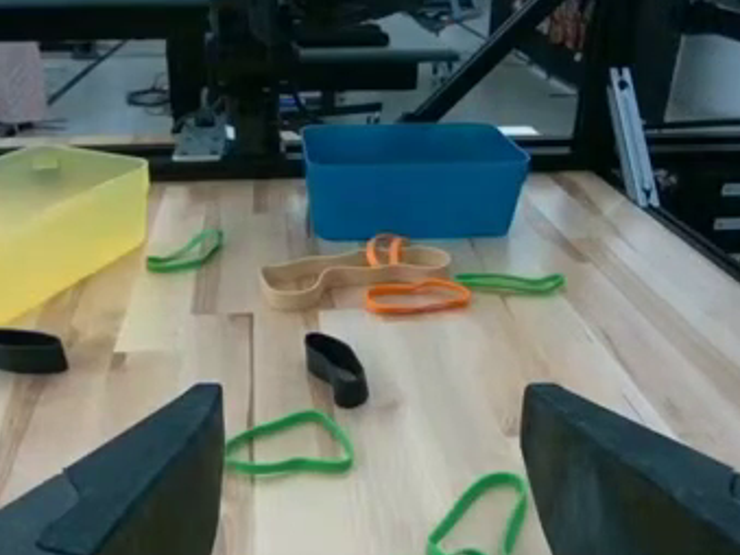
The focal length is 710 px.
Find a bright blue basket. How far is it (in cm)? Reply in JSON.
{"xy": [409, 180], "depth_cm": 57.7}
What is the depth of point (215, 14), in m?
0.625
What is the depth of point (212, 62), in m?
0.675
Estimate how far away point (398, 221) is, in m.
0.593
